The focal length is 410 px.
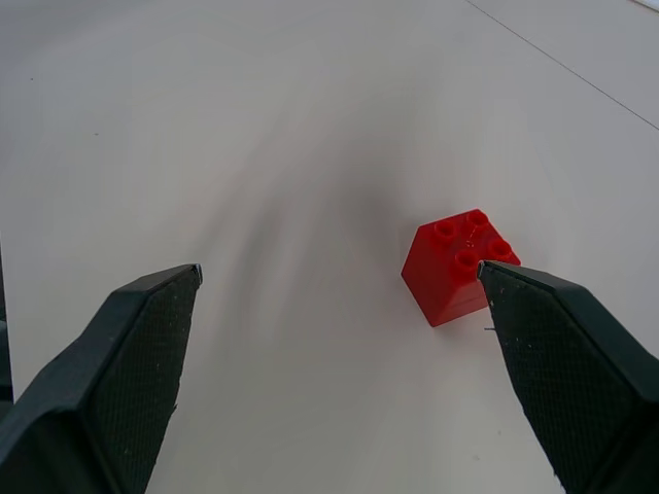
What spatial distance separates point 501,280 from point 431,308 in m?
0.083

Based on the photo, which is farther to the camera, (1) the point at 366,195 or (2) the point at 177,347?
(1) the point at 366,195

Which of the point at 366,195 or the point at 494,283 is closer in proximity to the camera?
the point at 494,283

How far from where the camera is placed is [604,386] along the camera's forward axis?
61mm

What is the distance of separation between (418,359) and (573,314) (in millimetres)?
110

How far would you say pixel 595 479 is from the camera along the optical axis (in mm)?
63

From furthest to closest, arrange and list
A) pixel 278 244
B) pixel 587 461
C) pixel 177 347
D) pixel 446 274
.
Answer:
pixel 278 244
pixel 446 274
pixel 177 347
pixel 587 461

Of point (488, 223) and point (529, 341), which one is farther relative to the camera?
point (488, 223)

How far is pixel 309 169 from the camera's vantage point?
0.812 feet

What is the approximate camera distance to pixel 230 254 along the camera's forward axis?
0.688ft

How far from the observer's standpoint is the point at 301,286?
7.80 inches

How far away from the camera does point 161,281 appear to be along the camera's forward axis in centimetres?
8.3

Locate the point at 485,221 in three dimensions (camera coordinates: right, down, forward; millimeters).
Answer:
(66, -9, 166)

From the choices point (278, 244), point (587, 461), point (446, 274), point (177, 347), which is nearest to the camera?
point (587, 461)

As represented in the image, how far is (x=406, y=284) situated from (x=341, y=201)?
0.207ft

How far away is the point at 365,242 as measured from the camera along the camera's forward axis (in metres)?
0.214

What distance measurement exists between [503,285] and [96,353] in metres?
0.082

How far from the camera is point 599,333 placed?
6.4cm

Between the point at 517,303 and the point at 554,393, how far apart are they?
19 mm

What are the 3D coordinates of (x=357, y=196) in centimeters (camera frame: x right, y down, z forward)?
(1.9, -2.8, 23.4)

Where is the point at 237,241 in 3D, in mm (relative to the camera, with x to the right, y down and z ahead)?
(-46, -2, 215)

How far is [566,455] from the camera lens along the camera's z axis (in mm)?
68
